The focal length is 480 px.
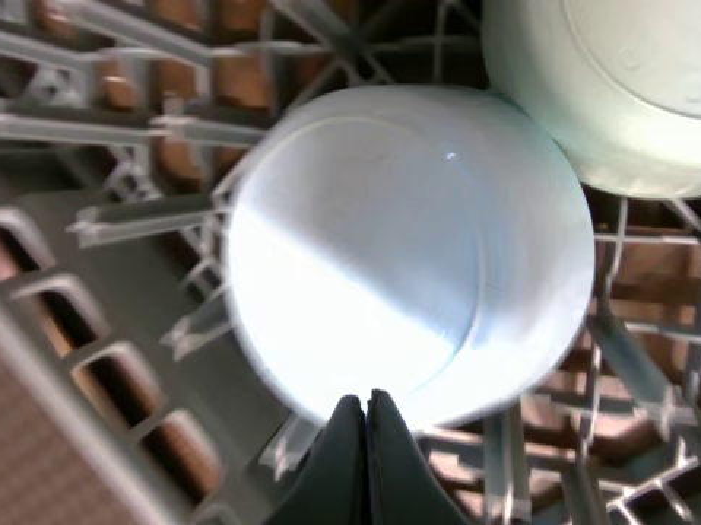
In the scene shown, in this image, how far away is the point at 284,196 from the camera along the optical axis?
4.99 inches

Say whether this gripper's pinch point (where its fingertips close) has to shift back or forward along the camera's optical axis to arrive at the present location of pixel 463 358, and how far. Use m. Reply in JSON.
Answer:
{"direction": "forward", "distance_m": 0.022}

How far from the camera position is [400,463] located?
65 mm

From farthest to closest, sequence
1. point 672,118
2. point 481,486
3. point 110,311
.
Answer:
point 481,486 > point 110,311 > point 672,118

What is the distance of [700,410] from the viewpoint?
7.40 inches

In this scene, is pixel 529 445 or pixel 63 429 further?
pixel 63 429

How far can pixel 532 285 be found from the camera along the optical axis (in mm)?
120

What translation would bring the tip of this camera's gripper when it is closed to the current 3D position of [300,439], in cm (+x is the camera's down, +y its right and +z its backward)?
(3.0, -1.9, -7.9)

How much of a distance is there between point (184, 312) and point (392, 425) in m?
0.193

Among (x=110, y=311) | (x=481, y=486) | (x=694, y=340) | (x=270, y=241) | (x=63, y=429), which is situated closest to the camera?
(x=270, y=241)

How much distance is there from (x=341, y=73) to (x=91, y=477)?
1.004 ft

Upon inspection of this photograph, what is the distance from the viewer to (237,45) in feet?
0.739

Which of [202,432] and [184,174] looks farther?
[184,174]

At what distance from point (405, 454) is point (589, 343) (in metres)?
0.178

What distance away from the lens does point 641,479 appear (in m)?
0.211

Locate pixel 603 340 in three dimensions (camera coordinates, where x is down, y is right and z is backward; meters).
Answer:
(0.030, 0.096, -0.179)

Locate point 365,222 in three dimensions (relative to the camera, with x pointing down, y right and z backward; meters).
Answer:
(-0.010, 0.004, -0.119)

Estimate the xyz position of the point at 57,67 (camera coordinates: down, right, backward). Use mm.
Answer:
(-102, -154, -248)

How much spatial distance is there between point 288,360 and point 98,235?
92mm

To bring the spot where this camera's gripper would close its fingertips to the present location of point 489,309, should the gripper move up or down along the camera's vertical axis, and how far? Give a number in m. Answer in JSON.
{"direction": "up", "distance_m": 0.023}

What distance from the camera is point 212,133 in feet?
0.577

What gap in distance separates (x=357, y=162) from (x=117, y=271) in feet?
0.543

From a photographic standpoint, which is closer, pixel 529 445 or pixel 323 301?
pixel 323 301

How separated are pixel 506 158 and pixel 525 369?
0.184 feet

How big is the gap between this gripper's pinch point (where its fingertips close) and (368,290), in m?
0.037

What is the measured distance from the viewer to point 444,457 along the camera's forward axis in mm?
236

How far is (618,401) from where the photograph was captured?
0.698ft
